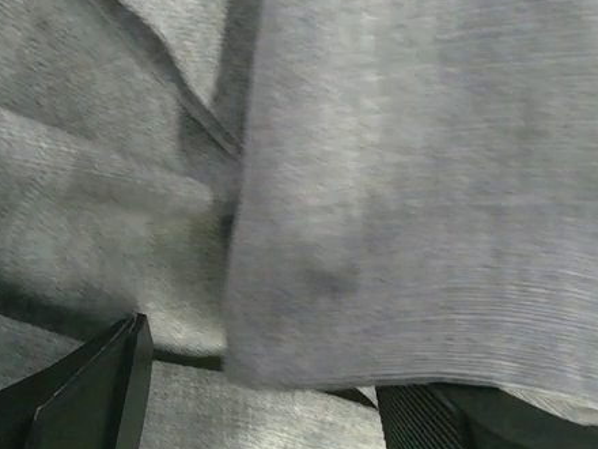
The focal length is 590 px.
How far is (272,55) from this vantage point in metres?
0.133

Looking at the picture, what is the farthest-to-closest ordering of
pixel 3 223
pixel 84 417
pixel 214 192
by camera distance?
pixel 214 192 > pixel 3 223 > pixel 84 417

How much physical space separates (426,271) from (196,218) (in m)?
0.063

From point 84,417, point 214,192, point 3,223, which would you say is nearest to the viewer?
point 84,417

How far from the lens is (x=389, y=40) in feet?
0.452

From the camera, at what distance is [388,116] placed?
135 millimetres

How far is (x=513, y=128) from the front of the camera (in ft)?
0.436

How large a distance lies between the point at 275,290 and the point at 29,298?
5.7 centimetres

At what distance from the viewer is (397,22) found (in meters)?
0.138

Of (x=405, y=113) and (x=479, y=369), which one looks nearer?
(x=479, y=369)

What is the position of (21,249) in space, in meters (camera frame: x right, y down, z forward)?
(-0.061, 0.006, 0.125)

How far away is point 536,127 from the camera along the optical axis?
133mm

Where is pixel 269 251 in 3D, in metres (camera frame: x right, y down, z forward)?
(-0.007, 0.006, 0.128)

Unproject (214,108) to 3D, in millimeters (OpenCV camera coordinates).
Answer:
(-22, -29, 150)

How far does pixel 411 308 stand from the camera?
11.6cm

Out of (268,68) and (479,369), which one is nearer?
(479,369)

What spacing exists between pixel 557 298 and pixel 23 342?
0.366 ft

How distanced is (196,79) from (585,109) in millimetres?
89

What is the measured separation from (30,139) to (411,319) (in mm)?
83

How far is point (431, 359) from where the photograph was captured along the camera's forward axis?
10.8 cm

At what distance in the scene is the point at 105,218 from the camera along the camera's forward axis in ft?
0.450

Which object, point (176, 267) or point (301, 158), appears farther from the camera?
point (176, 267)
